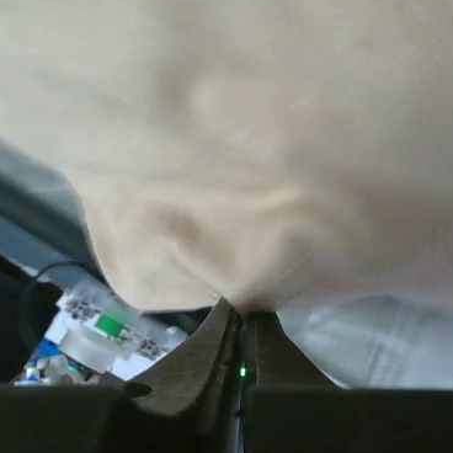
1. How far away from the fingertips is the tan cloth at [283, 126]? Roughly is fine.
My estimate: 7 centimetres.
